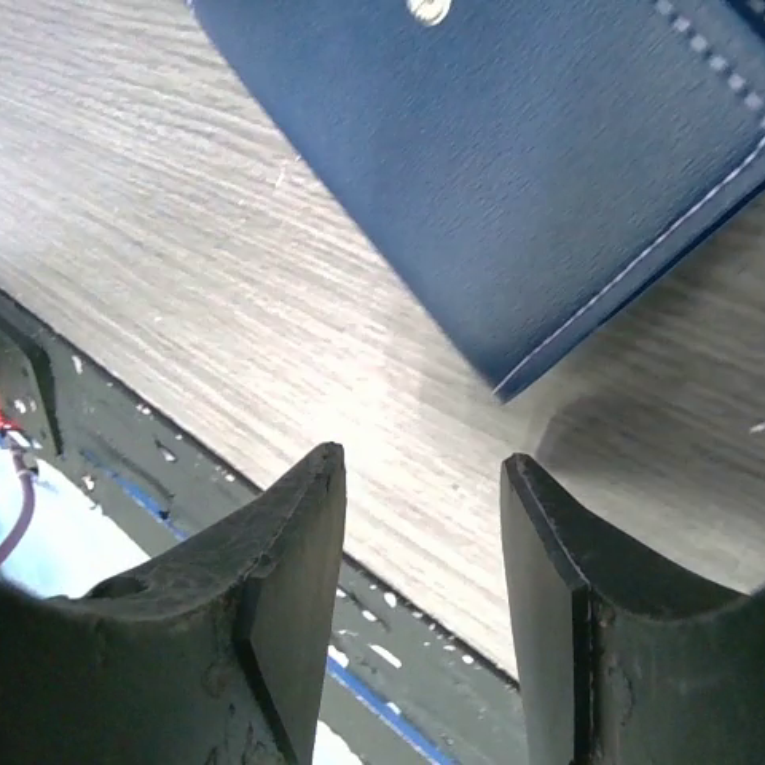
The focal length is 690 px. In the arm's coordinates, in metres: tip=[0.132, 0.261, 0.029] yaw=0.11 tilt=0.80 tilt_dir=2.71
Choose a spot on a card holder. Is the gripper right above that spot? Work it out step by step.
Card holder: pixel (537, 139)
Spot straight below the gripper: (474, 428)
Error right in the image ≈ 0.026 m
Error up in the image ≈ 0.071 m
Image right, in the arm's axes = (cos(yaw), sin(yaw)) = (cos(0.11), sin(0.11)) = (0.994, 0.110)
Image up, in the arm's axes = (-sin(yaw), cos(yaw)) = (-0.110, 0.994)
Move = error right · image right + error up · image up = 0.026 · (0.994, 0.110) + 0.071 · (-0.110, 0.994) = (0.018, 0.073) m
Target = tip + move = (0.132, 0.261) + (0.018, 0.073) = (0.150, 0.334) m
Length of the move = √(0.018² + 0.073²) = 0.075 m
Lined up (within 0.02 m)? 0.075 ≥ 0.02, so no
